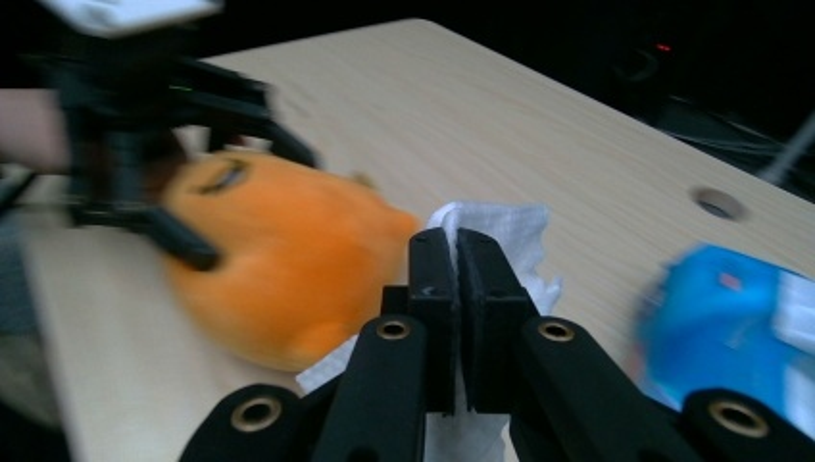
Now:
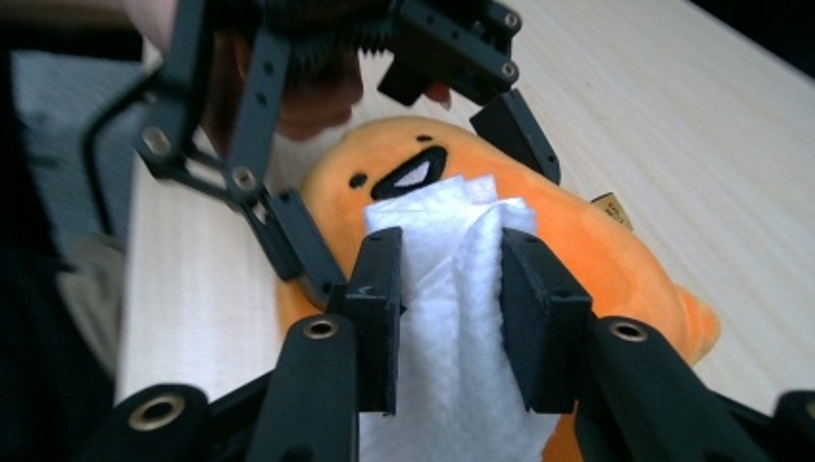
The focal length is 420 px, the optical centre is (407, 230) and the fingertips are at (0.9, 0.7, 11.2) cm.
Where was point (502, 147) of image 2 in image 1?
[285, 156]
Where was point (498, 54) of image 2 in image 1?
[258, 106]
